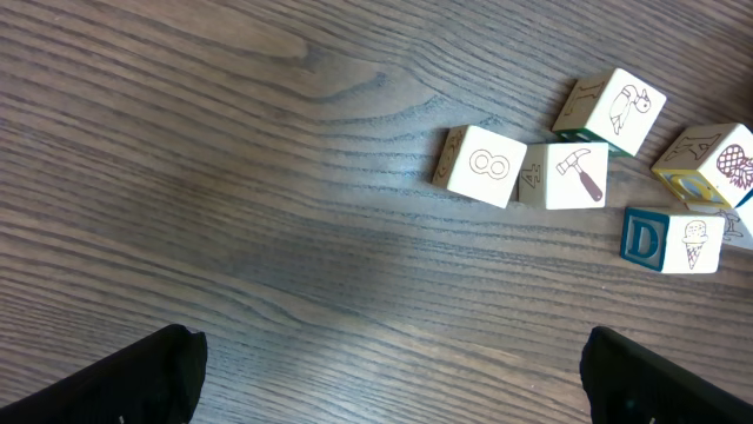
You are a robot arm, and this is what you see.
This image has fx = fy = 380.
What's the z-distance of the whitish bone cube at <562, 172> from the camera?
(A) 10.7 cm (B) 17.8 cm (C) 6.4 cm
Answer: B
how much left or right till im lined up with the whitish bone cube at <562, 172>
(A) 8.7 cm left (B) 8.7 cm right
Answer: B
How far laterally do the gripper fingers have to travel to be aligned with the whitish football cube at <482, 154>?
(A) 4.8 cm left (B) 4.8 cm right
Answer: B
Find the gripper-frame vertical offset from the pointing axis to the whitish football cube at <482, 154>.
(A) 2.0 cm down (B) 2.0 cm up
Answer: B
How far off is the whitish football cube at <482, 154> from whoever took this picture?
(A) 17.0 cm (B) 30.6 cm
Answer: A
